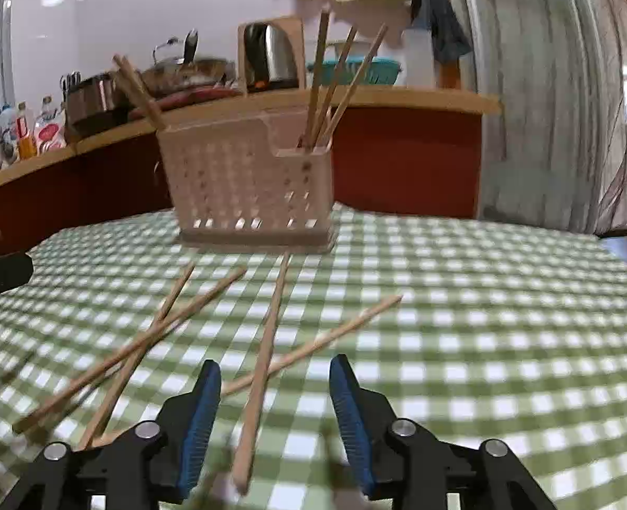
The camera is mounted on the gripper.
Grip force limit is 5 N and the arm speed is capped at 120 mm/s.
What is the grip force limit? The grip force limit is 5 N.
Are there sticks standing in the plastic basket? Yes, there are.
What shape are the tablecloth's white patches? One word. Square
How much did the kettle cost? Can't tell from the photo.
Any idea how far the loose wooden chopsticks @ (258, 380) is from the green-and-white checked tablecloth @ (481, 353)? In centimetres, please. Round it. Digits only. 14
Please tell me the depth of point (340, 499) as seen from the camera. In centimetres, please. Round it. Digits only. 11
